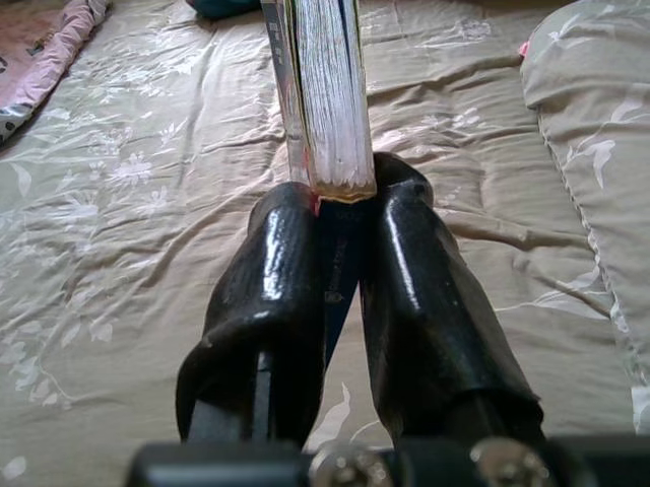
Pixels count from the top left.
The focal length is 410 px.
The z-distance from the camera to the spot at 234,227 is 55.1 cm.
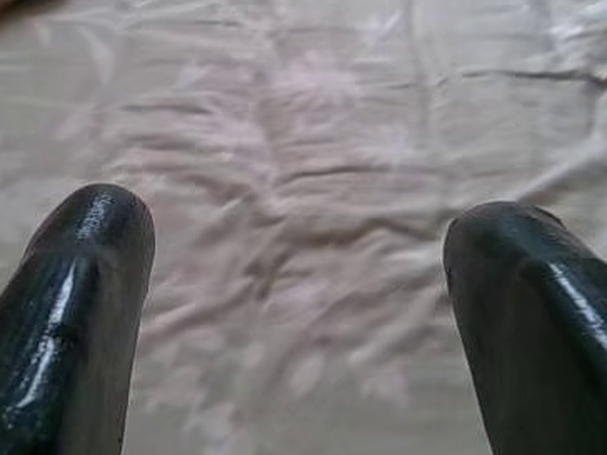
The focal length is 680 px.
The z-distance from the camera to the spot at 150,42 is 62.9 cm.
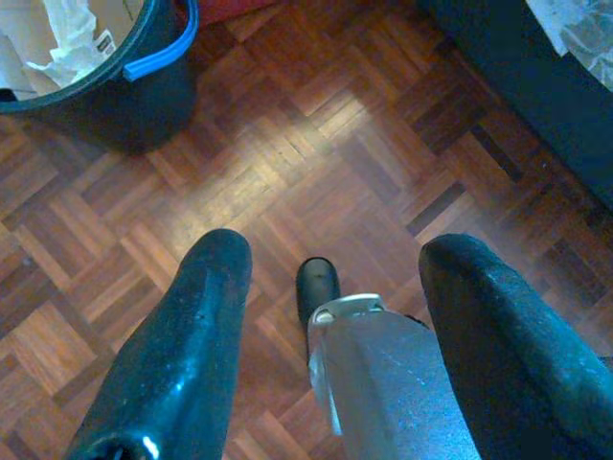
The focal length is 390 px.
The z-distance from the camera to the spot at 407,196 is 65.6 cm.
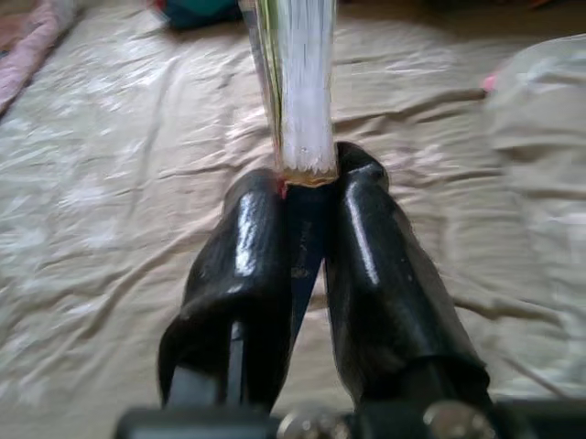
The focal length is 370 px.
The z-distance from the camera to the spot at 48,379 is 40.3 cm.
